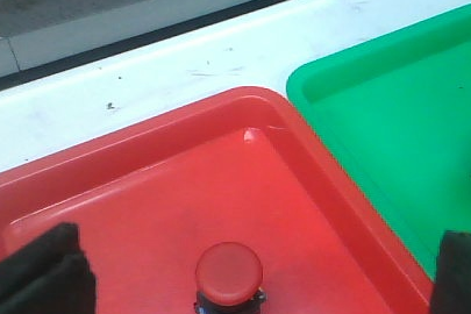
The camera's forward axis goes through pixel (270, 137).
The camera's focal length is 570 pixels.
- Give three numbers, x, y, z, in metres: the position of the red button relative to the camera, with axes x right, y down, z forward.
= -0.023, 0.075, 0.320
